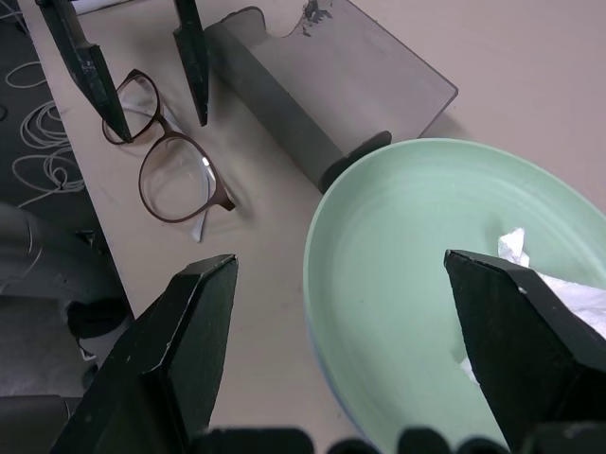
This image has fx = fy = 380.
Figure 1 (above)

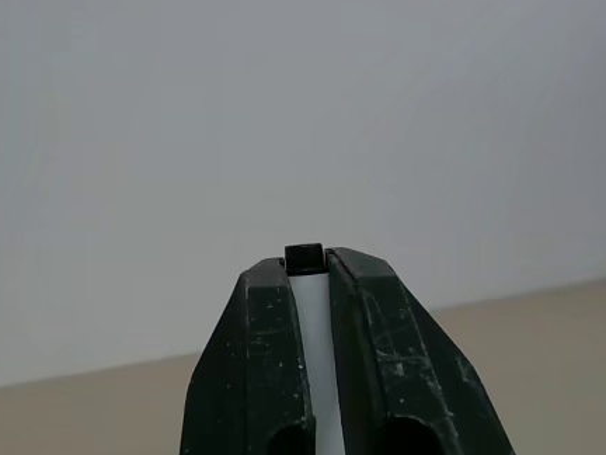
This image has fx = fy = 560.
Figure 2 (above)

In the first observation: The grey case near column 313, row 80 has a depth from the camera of 11.8 inches.
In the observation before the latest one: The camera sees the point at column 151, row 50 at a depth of 11.9 inches.
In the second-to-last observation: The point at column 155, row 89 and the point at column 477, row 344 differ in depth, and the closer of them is the point at column 477, row 344.
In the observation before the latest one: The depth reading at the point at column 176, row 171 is 9.5 inches.
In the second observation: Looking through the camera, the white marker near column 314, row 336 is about 3.6 inches away.
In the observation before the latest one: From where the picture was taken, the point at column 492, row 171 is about 9.3 inches away.
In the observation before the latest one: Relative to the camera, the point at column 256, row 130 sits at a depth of 10.3 inches.
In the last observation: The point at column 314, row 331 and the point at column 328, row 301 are 0.2 inches apart.
